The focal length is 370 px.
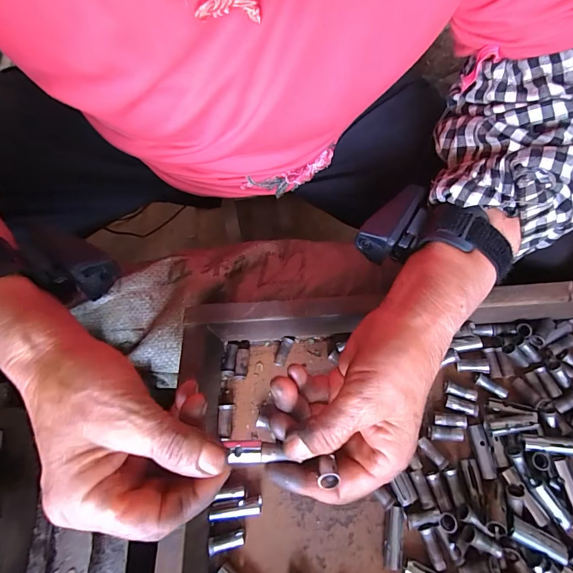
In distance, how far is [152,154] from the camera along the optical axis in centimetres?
34.9

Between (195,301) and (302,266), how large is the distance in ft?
0.345

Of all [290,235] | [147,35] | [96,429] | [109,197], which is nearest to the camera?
[96,429]

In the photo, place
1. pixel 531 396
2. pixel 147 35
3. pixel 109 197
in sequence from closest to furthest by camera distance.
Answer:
pixel 147 35 < pixel 531 396 < pixel 109 197

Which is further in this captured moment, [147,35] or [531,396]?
[531,396]

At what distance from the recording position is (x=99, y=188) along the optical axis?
16.91 inches

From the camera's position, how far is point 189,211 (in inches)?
33.65

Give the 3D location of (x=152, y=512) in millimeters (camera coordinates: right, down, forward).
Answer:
(-66, 111, 194)

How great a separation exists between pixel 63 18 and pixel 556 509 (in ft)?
1.442

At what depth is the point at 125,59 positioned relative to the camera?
0.789 feet

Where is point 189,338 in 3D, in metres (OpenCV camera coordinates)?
(-0.074, 0.039, 0.297)

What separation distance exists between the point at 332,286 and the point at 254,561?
0.725 feet

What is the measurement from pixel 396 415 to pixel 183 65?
0.832 ft

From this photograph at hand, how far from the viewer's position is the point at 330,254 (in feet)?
1.215

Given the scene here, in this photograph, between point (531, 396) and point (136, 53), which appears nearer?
point (136, 53)

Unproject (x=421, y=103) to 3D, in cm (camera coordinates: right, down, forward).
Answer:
(15.4, -20.9, 40.9)

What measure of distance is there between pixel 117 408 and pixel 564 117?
33.0 centimetres

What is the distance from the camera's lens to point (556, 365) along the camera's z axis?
11.40 inches

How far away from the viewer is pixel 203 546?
27.4 cm

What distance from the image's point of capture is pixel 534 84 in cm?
24.4

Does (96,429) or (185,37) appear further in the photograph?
(185,37)

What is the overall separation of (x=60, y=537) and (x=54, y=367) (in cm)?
12.8

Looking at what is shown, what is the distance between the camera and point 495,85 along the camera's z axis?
0.259m
